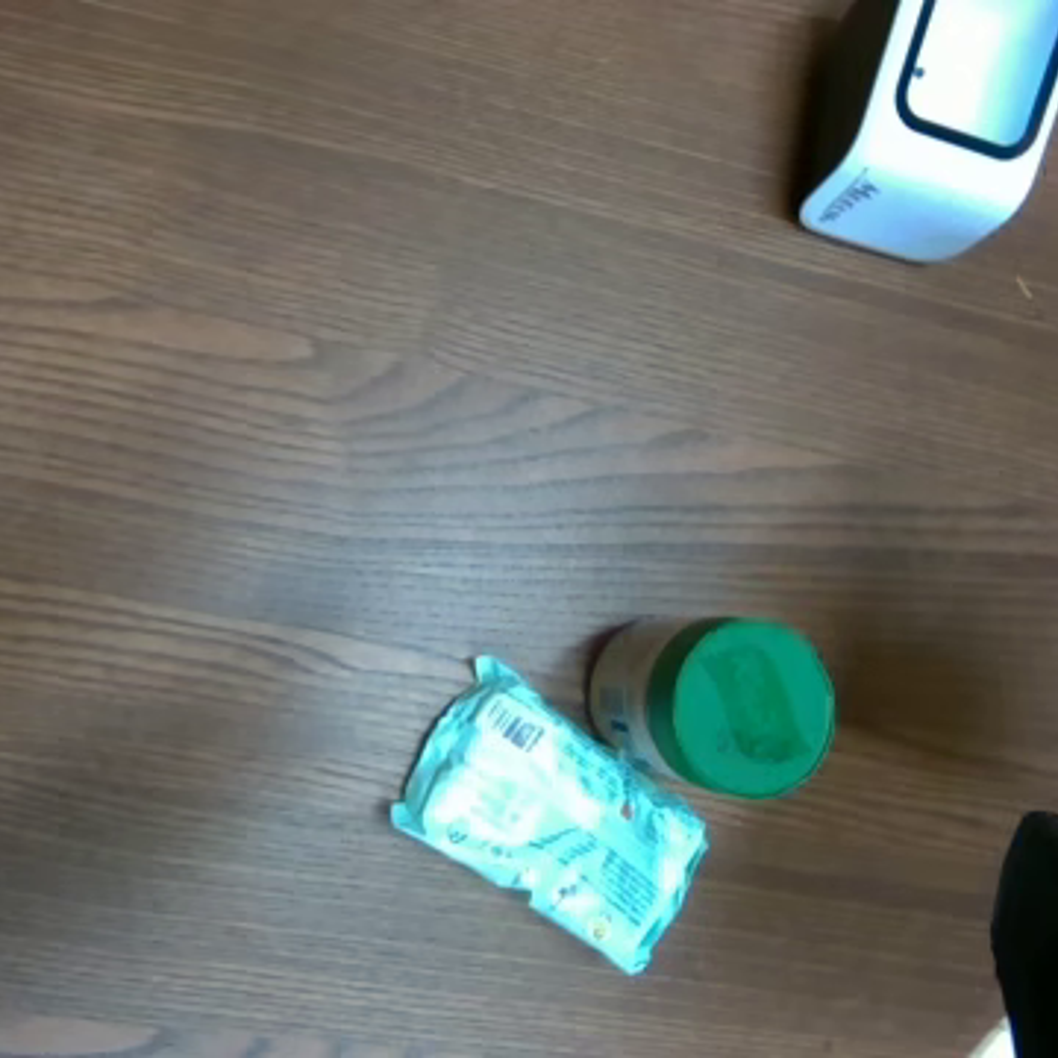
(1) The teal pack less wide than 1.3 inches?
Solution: No
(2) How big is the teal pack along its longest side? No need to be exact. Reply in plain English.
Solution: About 5 inches, I think.
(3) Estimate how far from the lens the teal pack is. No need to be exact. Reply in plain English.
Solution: 15 inches, roughly.
